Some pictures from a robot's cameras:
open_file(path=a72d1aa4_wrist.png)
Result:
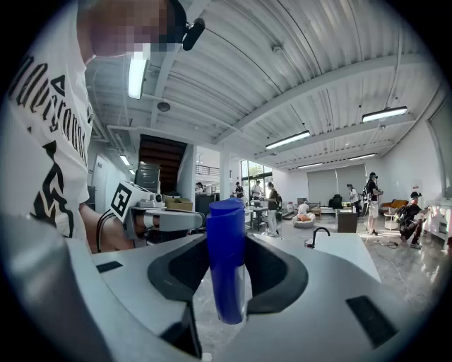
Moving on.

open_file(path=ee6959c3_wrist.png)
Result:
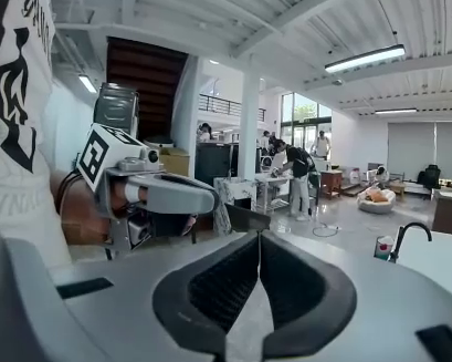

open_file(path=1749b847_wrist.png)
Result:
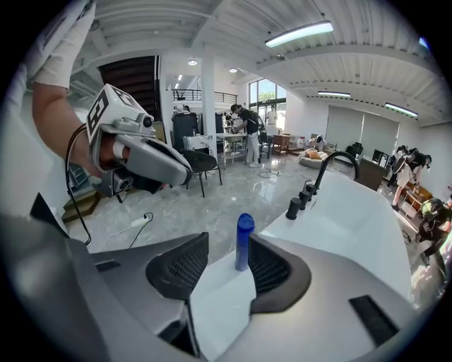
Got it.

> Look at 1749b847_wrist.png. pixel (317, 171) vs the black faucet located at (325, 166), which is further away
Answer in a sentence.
Pixel (317, 171) is further.
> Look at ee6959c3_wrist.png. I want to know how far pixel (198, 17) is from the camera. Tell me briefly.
1.57 m or so.
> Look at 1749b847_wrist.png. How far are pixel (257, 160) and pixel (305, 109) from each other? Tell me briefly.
roughly 3.71 m
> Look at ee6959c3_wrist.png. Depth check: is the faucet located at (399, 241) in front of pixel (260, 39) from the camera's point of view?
yes
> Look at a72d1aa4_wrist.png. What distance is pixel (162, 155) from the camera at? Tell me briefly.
2.96 m from the camera.
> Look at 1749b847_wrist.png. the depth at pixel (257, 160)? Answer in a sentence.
I'd say 2.70 m.
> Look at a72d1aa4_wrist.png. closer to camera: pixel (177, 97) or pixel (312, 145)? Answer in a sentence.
Pixel (177, 97) is closer to the camera.
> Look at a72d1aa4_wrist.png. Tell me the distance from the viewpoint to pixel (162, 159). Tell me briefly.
Estimated at 3.11 m.
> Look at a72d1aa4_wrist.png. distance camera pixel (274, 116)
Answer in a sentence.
It's about 2.05 m away.
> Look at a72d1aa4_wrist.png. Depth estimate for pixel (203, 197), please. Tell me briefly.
Close to 2.99 m.
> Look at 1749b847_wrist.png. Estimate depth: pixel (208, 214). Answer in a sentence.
Pixel (208, 214) sits about 1.26 m away.
